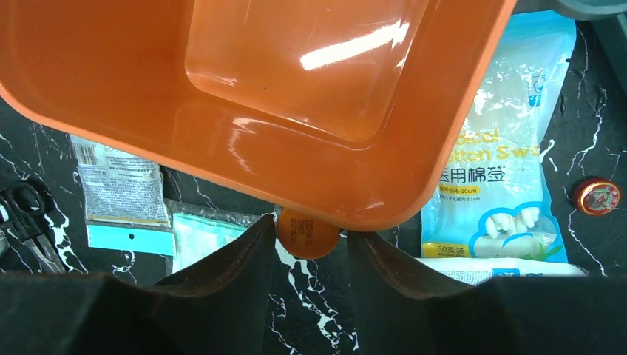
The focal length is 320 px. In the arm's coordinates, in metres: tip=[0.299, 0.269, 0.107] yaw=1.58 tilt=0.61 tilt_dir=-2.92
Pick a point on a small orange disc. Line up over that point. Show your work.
Small orange disc: at (307, 236)
Spot straight below the gripper: (310, 221)
Error right in the picture ≈ 0.000 m
Error up in the picture ≈ -0.002 m
Picture right, in the arm's axes = (cos(yaw), sin(yaw)) = (cos(1.58), sin(1.58)) = (-0.009, 1.000)
Picture up, in the arm's axes = (-sin(yaw), cos(yaw)) = (-1.000, -0.009)
Move = error right · picture right + error up · picture up = 0.000 · (-0.009, 1.000) + (-0.002) · (-1.000, -0.009) = (0.002, 0.000) m
Goal = tip + move = (0.299, 0.269) + (0.002, 0.000) = (0.301, 0.269) m
Distance to move = √(0.002² + 0.000²) = 0.002 m
Lined up to begin with (within 0.02 m)? 0.002 < 0.02, so yes
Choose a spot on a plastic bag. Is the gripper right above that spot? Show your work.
Plastic bag: at (489, 220)
Spot straight below the gripper: (310, 221)
Error right in the picture ≈ 0.109 m
Error up in the picture ≈ -0.023 m
Picture right, in the arm's axes = (cos(yaw), sin(yaw)) = (cos(1.58), sin(1.58)) = (-0.009, 1.000)
Picture up, in the arm's axes = (-sin(yaw), cos(yaw)) = (-1.000, -0.009)
Move = error right · picture right + error up · picture up = 0.109 · (-0.009, 1.000) + (-0.023) · (-1.000, -0.009) = (0.022, 0.109) m
Goal = tip + move = (0.299, 0.269) + (0.022, 0.109) = (0.321, 0.378) m
Distance to move = √(0.022² + 0.109²) = 0.111 m
Lined up (within 0.02 m)? 0.111 ≥ 0.02, so no
